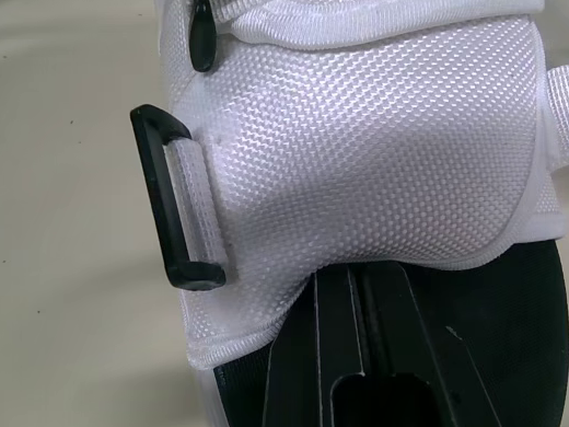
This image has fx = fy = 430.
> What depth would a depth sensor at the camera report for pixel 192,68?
88 millimetres
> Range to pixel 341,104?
77 millimetres
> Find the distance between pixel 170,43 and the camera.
94 millimetres
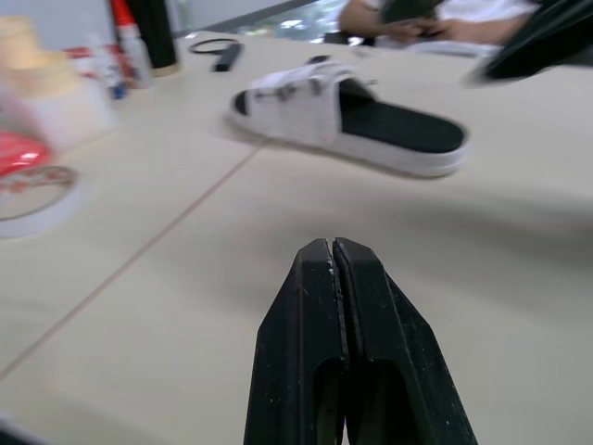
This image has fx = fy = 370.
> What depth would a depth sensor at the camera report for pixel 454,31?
884 millimetres
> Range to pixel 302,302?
67 millimetres
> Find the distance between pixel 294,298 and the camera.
69 millimetres
